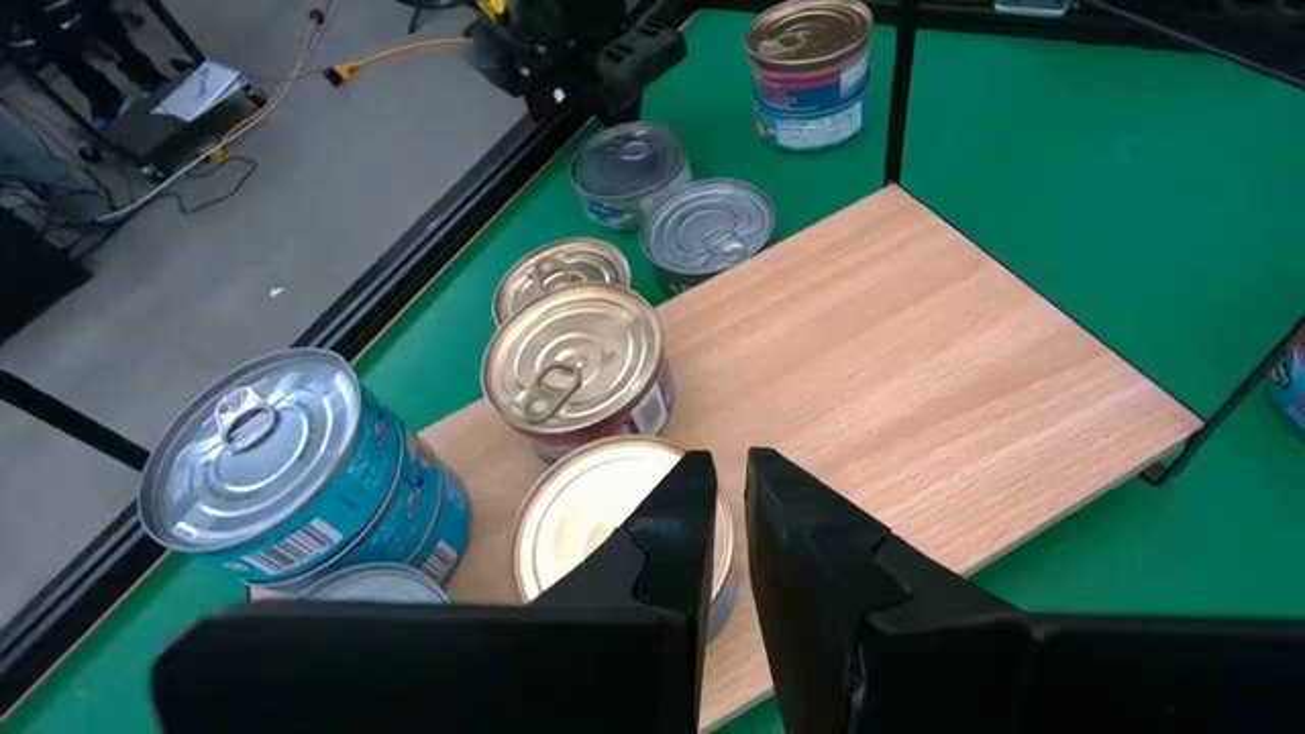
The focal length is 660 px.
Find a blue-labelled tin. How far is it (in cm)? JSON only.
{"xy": [292, 486], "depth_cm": 22.2}
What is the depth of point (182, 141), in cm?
235.5
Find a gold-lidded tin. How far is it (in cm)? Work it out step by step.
Pixel: (573, 261)
Opposite edges: (495, 292), (620, 255)
Apparent size = √((620 − 495)² + (292 − 255)²) = 130 px
Actual size ≈ 8.2 cm
Distance = focal length × actual size / apparent size = 660 × 8.2 / 130 = 41.6 cm
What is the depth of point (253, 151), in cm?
233.0
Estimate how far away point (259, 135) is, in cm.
238.9
